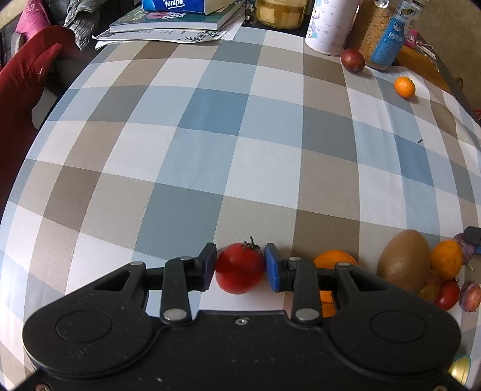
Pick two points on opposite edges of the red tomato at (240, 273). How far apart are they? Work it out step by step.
Real size ≈ 3.6 cm
Edges: (240, 242), (240, 294)
Size in pixels = 294 - 242 = 52 px
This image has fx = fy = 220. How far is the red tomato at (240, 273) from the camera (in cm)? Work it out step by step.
Distance = focal length × real size / size in pixels = 220 × 3.6 / 52 = 15.2 cm
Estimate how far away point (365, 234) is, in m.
0.187
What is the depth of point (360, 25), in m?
0.250
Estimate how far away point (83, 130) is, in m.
0.218
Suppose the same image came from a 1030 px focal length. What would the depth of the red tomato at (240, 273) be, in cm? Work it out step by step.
Distance = focal length × real size / size in pixels = 1030 × 3.6 / 52 = 71.3 cm
